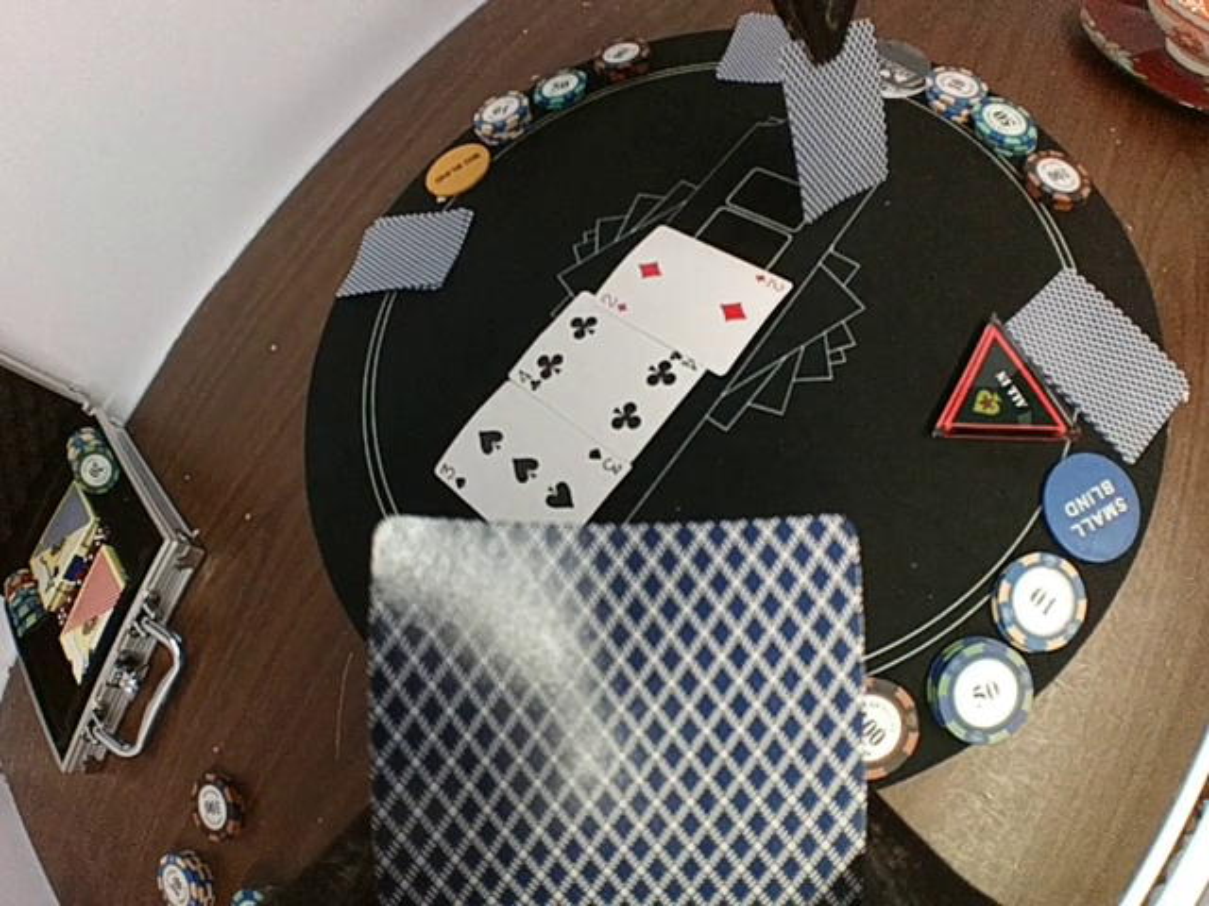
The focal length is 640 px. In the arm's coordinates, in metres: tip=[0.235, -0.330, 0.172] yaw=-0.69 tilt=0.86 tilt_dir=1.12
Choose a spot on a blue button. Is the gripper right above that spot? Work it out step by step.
Blue button: at (1092, 508)
Where the gripper would land: (627, 801)
Gap right in the picture ≈ 0.163 m
Gap up in the picture ≈ 0.085 m
Picture right, in the arm's axes = (cos(yaw), sin(yaw)) = (cos(-0.69), sin(-0.69)) = (0.771, -0.637)
Picture up, in the arm's axes = (-sin(yaw), cos(yaw)) = (0.637, 0.771)
Move = gap right * picture right + gap up * picture up = 0.163 * (0.771, -0.637) + 0.085 * (0.637, 0.771) = (0.180, -0.038) m
Target = tip + move = (0.235, -0.330) + (0.180, -0.038) = (0.415, -0.368) m
Length of the move = sqrt(0.180^2 + (-0.038)^2) = 0.184 m
Lined up (within 0.02 m)? 0.184 >= 0.02, so no
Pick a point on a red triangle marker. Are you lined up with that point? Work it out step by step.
Red triangle marker: at (1002, 401)
Where the gripper would land: (627, 801)
Gap right in the picture ≈ 0.131 m
Gap up in the picture ≈ 0.138 m
Picture right, in the arm's axes = (cos(yaw), sin(yaw)) = (cos(-0.69), sin(-0.69)) = (0.771, -0.637)
Picture up, in the arm's axes = (-sin(yaw), cos(yaw)) = (0.637, 0.771)
Move = gap right * picture right + gap up * picture up = 0.131 * (0.771, -0.637) + 0.138 * (0.637, 0.771) = (0.189, 0.023) m
Target = tip + move = (0.235, -0.330) + (0.189, 0.023) = (0.424, -0.307) m
Length of the move = sqrt(0.189^2 + 0.023^2) = 0.190 m
Lined up (within 0.02 m)? 0.190 >= 0.02, so no
